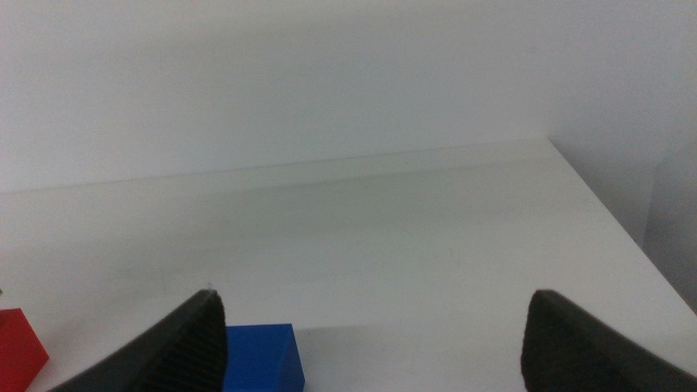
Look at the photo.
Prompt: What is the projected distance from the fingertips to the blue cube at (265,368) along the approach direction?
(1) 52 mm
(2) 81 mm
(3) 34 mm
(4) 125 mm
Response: (4) 125 mm

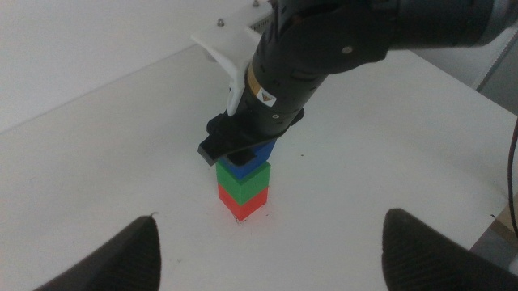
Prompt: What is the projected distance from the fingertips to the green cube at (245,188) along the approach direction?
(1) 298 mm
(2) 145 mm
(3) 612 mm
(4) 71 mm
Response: (1) 298 mm

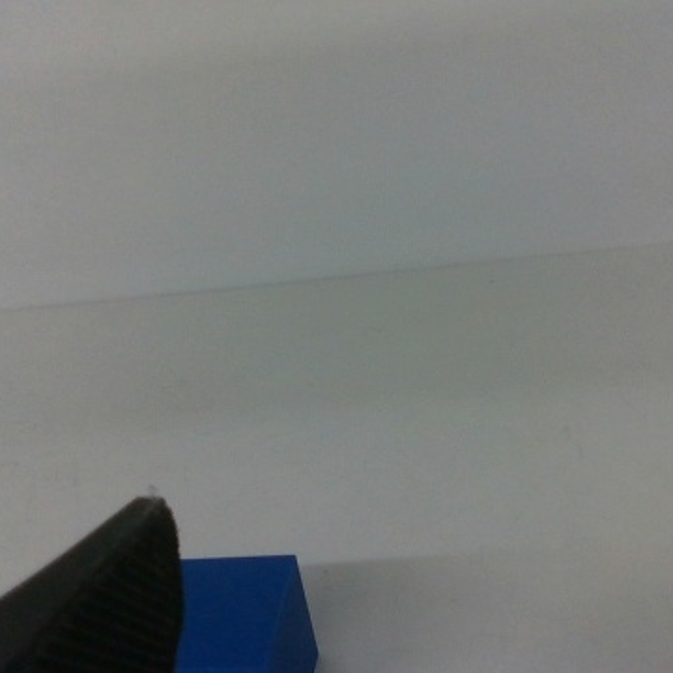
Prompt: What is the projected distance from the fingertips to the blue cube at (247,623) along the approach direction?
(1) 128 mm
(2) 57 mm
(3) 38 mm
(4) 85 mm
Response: (1) 128 mm

